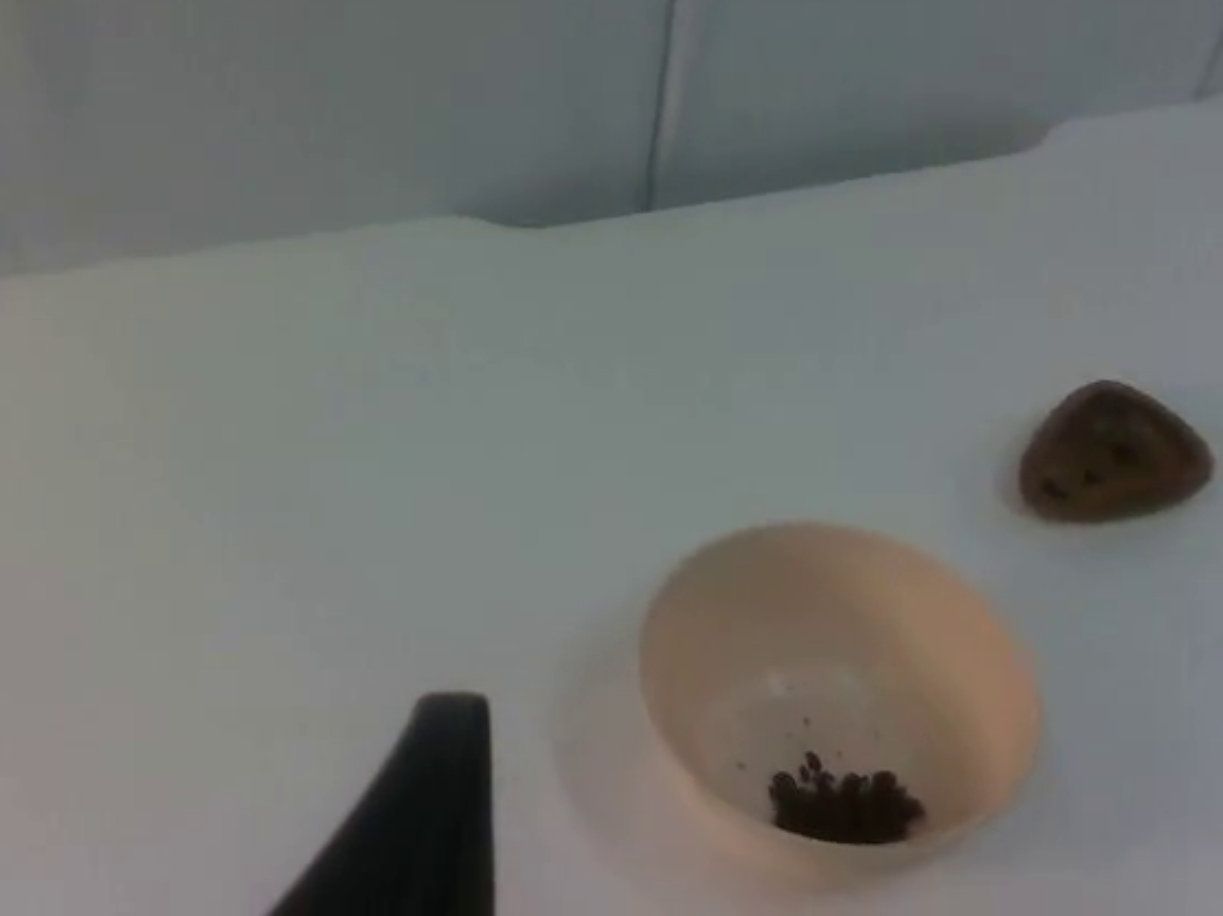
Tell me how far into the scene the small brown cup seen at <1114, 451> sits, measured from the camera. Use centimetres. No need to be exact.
The camera is 64 centimetres from the small brown cup seen at <1114, 451>.
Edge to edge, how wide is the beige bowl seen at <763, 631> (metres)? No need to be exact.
My estimate is 0.13 metres.
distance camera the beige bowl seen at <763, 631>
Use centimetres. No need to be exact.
Maybe 55 centimetres.
